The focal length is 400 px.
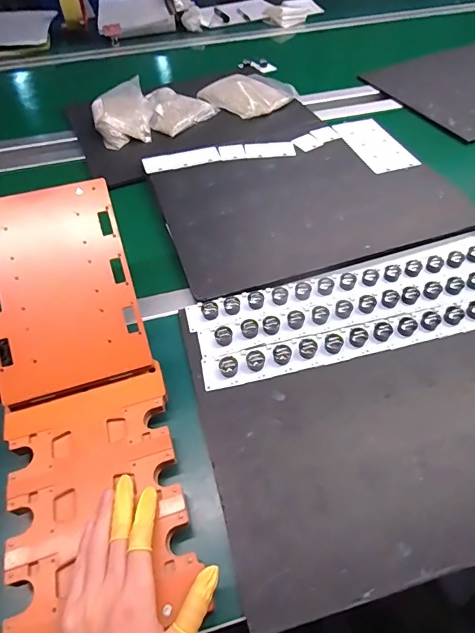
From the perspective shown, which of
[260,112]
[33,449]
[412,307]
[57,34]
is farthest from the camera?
[57,34]

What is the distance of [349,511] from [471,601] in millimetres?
602

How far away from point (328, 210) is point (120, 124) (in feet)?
1.507

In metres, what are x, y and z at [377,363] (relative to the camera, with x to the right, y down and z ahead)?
(0.169, 0.056, 0.482)

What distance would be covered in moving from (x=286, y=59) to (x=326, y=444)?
4.260 feet

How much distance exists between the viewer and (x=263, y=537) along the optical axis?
377mm

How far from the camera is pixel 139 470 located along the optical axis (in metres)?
0.391

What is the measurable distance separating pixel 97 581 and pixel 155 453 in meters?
0.115

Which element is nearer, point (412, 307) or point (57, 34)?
point (412, 307)

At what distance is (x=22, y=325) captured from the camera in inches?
17.18

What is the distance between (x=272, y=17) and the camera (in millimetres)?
1215

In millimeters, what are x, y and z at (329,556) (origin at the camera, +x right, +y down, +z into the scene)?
(84, 220, 364)

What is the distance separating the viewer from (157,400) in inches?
17.10

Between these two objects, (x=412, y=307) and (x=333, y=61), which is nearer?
(x=412, y=307)

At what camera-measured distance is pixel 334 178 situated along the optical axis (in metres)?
0.710

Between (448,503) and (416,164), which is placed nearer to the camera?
(448,503)

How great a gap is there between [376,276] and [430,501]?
11.34 inches

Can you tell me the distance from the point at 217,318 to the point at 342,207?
0.999 ft

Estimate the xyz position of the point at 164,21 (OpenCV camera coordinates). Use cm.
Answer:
(-21.3, -86.9, 117.0)

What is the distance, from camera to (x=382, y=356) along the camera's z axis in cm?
49.0

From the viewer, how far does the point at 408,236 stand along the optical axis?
606 millimetres

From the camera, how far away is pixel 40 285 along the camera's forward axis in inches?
17.59

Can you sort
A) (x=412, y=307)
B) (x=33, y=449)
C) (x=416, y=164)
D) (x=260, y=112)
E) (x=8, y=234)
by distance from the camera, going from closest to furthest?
(x=33, y=449), (x=8, y=234), (x=412, y=307), (x=416, y=164), (x=260, y=112)
